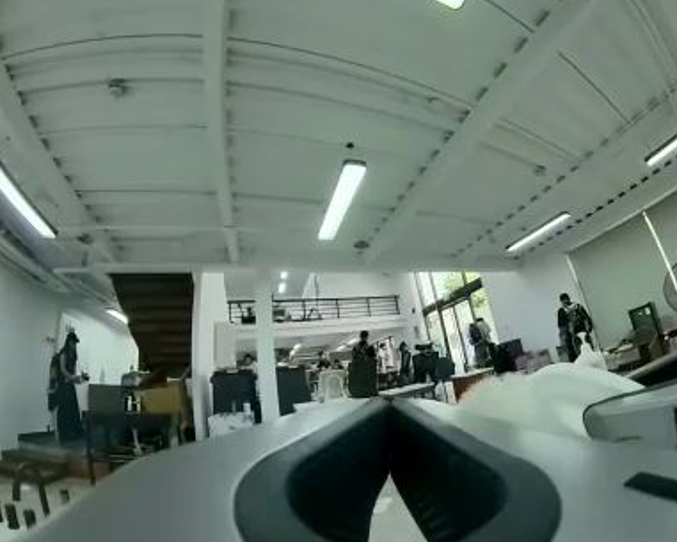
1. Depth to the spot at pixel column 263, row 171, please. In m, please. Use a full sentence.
The distance between the lens and the spot at pixel column 263, row 171 is 2.42 m.
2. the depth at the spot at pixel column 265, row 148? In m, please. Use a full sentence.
The distance between the lens and the spot at pixel column 265, row 148 is 2.15 m.
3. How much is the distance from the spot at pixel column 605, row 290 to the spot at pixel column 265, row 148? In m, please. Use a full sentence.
Going straight from the spot at pixel column 605, row 290 to the spot at pixel column 265, row 148 covers 5.92 m.
